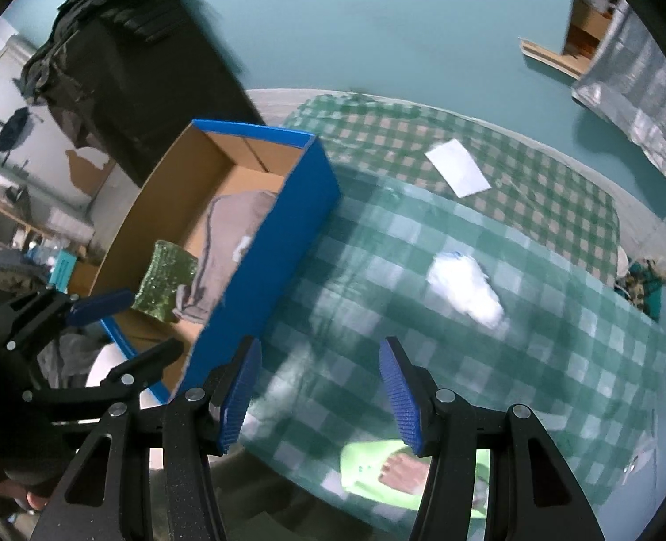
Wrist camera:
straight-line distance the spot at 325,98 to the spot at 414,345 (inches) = 36
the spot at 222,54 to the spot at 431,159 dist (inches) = 35
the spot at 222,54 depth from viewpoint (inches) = 30
